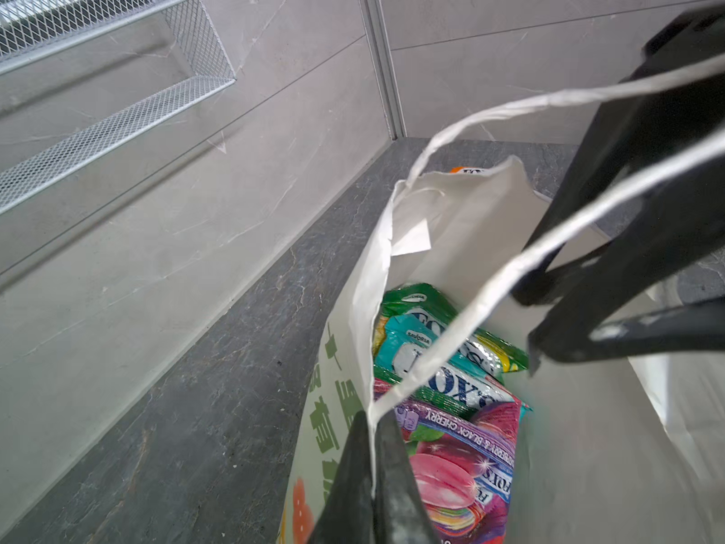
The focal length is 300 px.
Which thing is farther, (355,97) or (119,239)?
(355,97)

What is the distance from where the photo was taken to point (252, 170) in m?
0.56

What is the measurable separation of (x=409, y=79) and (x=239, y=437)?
76.3 centimetres

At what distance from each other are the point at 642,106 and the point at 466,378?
0.673 feet

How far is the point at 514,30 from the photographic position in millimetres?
544

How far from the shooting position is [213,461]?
38.5cm

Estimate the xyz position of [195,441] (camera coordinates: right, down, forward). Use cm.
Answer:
(-21.1, 20.1, 40.9)

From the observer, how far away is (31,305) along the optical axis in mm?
395

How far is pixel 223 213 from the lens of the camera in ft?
1.77

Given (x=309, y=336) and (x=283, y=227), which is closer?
(x=309, y=336)

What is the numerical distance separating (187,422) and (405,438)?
34.8 cm

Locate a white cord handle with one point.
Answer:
(482, 311)

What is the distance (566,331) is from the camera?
0.302 feet

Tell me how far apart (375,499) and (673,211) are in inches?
3.66

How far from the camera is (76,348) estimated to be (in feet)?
1.44

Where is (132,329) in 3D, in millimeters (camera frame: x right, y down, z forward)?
(-347, 81, 483)

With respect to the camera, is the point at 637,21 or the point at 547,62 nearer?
the point at 637,21

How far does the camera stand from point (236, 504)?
0.34m
